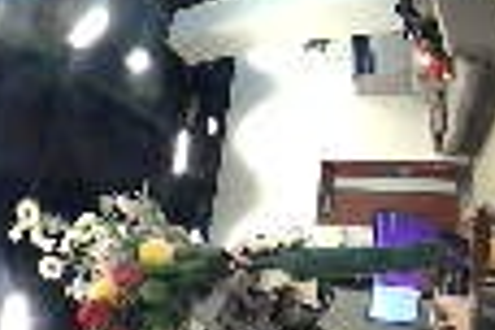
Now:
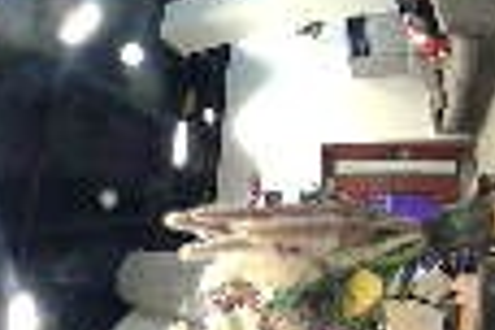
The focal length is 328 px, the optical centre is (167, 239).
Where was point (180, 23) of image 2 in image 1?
[187, 32]
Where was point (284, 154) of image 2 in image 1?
[284, 168]
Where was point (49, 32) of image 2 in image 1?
[56, 34]
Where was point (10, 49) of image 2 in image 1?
[15, 49]
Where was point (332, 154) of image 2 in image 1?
[332, 169]
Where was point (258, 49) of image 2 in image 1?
[263, 63]
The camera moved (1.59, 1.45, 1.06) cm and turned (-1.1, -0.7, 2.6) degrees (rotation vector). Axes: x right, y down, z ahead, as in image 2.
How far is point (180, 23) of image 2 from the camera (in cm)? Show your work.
Match in image 1: (187, 32)
Lens distortion: too large to triangulate
Depth ~ 364.8 cm
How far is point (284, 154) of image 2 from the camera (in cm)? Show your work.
Match in image 1: (284, 168)
Lens distortion: too large to triangulate
Depth ~ 414.9 cm
